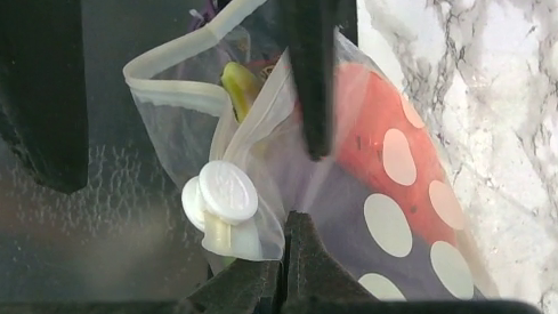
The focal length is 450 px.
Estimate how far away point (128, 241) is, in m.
0.471
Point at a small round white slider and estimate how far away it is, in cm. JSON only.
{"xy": [223, 191], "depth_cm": 10.3}
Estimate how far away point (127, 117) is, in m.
0.505
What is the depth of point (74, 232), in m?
0.488
